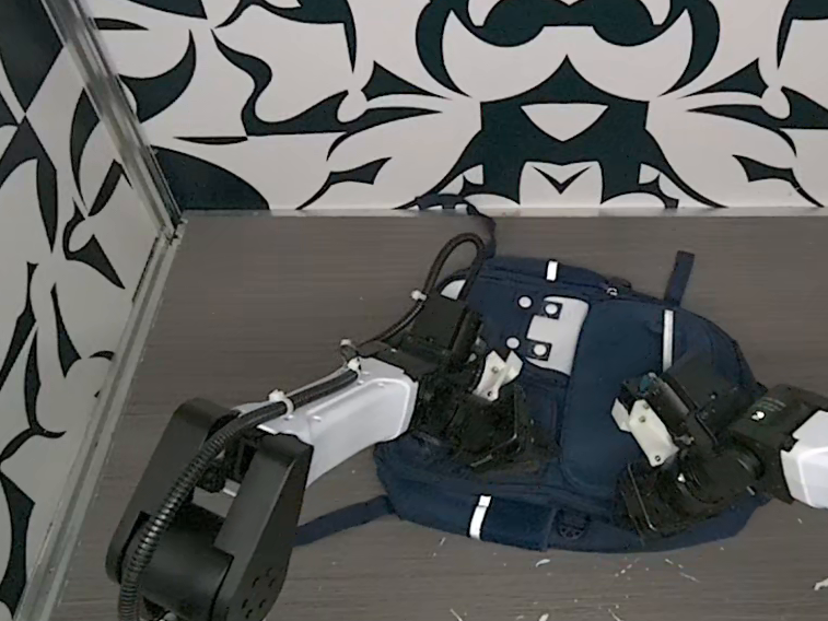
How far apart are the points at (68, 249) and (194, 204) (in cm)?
26.6
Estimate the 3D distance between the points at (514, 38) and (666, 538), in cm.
65.0
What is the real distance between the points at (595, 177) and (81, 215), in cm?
70.6
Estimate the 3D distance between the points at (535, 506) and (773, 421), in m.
0.35
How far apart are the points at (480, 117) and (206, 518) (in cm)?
77.2
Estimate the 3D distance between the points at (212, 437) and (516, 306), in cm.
51.7
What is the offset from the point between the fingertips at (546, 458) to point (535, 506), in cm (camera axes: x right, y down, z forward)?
-1.2, 5.0, -1.3
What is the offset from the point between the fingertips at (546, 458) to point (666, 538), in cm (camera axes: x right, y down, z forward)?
12.6, 7.7, -3.9
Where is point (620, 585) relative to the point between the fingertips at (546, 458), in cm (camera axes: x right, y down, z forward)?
7.9, 13.2, -2.4
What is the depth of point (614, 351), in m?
0.98
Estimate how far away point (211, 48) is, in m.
1.07
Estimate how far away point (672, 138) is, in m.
1.20
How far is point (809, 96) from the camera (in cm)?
115.5
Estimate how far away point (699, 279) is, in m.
1.19
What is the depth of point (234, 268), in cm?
121.7
